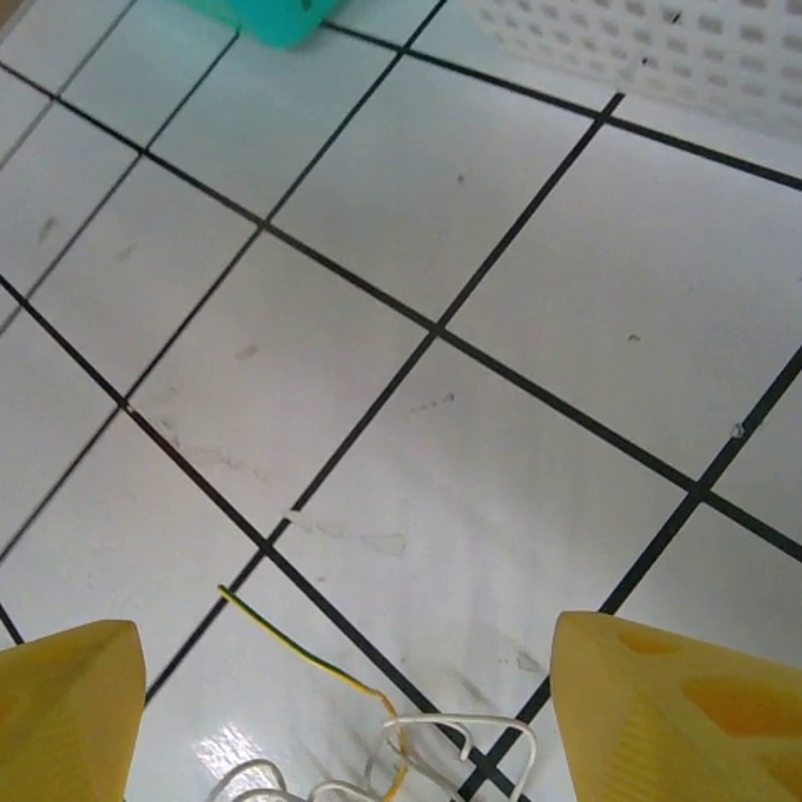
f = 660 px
The teal basket at 279,24: offset from the fingertips, in the hand frame?
25 mm to the left; 95 mm up; 272 mm forward
Which way and how far, on each of its three axes, should the hand travel to reach the white basket at 772,65?
113 mm to the right; 76 mm up; 125 mm forward
